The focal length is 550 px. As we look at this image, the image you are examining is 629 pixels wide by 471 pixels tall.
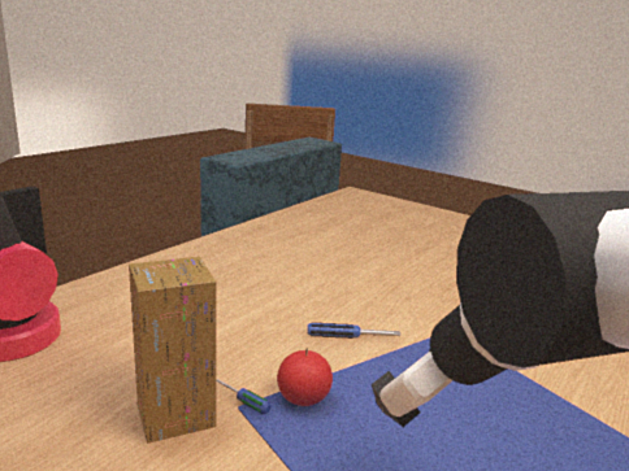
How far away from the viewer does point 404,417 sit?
0.435m

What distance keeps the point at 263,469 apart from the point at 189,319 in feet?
0.552

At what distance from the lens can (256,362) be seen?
2.395 feet

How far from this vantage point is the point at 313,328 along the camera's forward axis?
0.792 meters

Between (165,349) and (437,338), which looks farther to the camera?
(165,349)

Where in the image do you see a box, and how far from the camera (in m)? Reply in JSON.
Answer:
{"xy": [174, 345], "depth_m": 0.551}

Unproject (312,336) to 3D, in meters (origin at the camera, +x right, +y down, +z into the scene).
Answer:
(-0.003, 0.147, 0.801)

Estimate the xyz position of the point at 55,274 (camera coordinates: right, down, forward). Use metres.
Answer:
(-0.336, 0.051, 0.720)

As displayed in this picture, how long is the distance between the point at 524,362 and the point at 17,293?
0.631 metres

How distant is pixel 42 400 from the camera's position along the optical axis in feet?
2.076

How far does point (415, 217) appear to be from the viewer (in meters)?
1.360

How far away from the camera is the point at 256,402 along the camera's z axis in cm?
62.5

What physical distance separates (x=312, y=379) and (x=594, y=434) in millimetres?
331

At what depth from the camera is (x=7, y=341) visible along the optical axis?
27.02 inches

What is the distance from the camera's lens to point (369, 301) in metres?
0.917

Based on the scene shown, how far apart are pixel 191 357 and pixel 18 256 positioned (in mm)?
277

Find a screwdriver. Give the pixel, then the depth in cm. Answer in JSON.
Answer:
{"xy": [343, 331], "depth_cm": 79.3}
